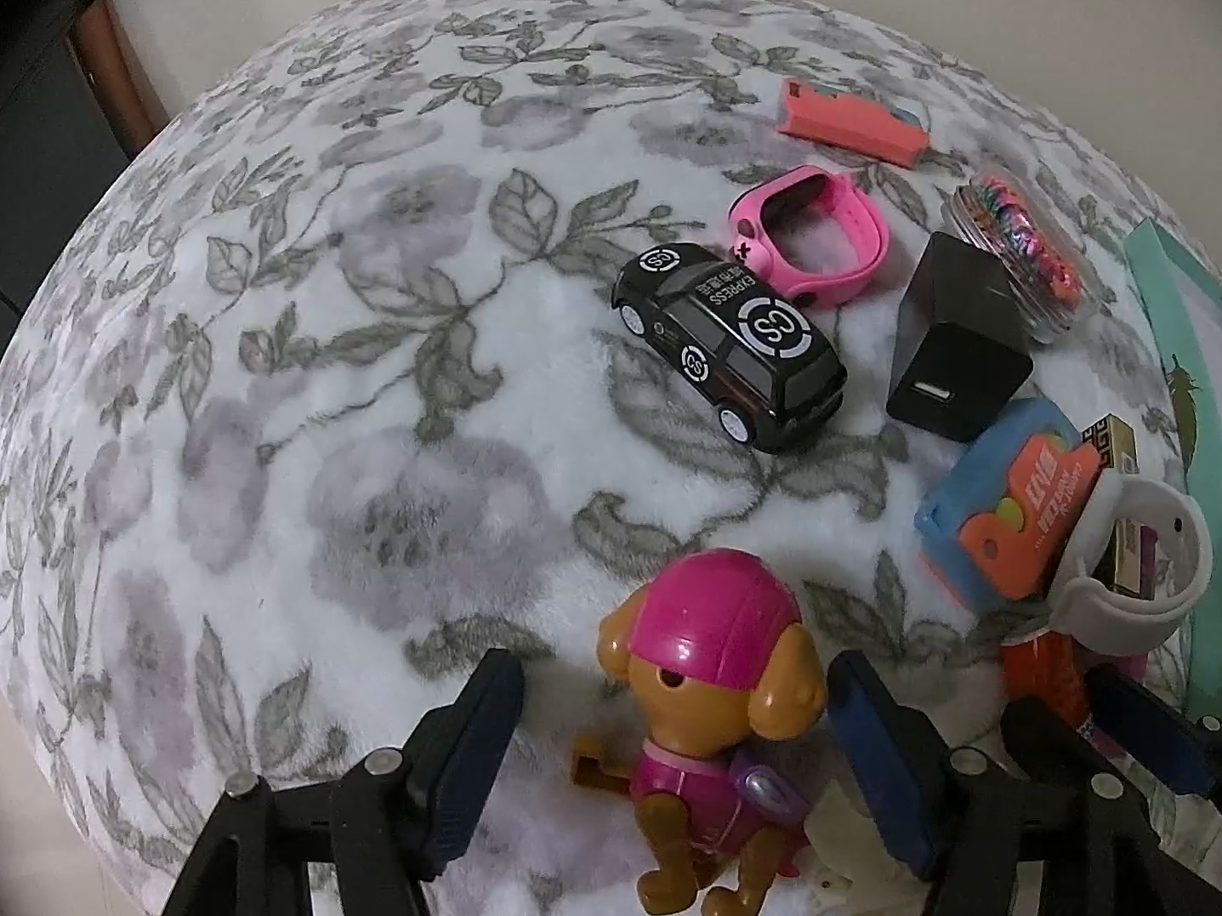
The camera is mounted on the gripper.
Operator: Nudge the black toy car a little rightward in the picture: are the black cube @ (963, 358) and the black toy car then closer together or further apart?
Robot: closer together
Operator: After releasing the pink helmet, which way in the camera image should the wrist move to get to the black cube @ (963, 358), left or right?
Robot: right
